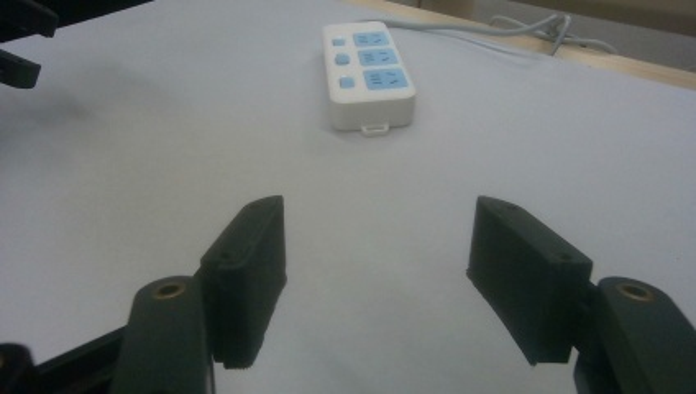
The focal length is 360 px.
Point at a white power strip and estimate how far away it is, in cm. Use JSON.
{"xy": [370, 86], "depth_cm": 29.7}
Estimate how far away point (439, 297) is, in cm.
19.6
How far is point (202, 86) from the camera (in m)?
0.367
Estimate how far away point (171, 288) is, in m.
0.067
